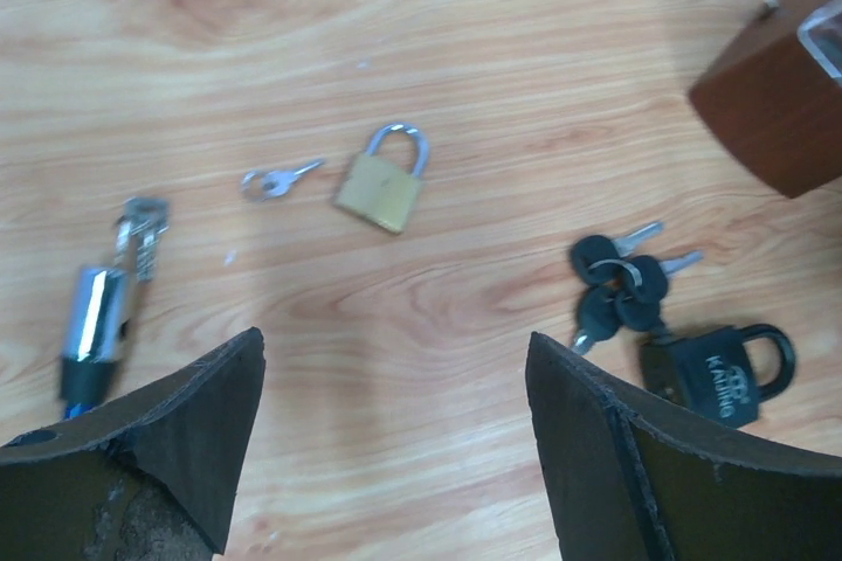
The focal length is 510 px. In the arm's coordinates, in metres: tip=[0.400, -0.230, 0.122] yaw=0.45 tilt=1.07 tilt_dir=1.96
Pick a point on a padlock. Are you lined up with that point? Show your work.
Padlock: pixel (378, 193)
Spot straight below the gripper: (367, 357)
Offset right in the image ≈ 0.003 m
Offset up in the image ≈ 0.082 m
Image right, in the arm's axes = (cos(yaw), sin(yaw)) = (cos(0.45), sin(0.45)) = (0.900, 0.435)
Image up, in the arm's axes = (-sin(yaw), cos(yaw)) = (-0.435, 0.900)
Move = offset right × image right + offset up × image up = 0.003 × (0.900, 0.435) + 0.082 × (-0.435, 0.900) = (-0.033, 0.075) m
New position = tip + move = (0.400, -0.230) + (-0.033, 0.075) = (0.367, -0.155) m
Length of the move = √((-0.033)² + 0.075²) = 0.082 m
Lined up (within 0.02 m)? 0.082 ≥ 0.02, so no
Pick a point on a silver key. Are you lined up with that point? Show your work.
Silver key: pixel (278, 180)
Spot straight below the gripper: (367, 357)
Offset right in the image ≈ -0.048 m
Offset up in the image ≈ 0.089 m
Image right, in the arm's axes = (cos(yaw), sin(yaw)) = (cos(0.45), sin(0.45)) = (0.900, 0.435)
Image up, in the arm's axes = (-sin(yaw), cos(yaw)) = (-0.435, 0.900)
Move = offset right × image right + offset up × image up = -0.048 × (0.900, 0.435) + 0.089 × (-0.435, 0.900) = (-0.082, 0.059) m
New position = tip + move = (0.400, -0.230) + (-0.082, 0.059) = (0.318, -0.171) m
Length of the move = √((-0.082)² + 0.059²) = 0.101 m
Lined up (within 0.02 m)? 0.101 ≥ 0.02, so no
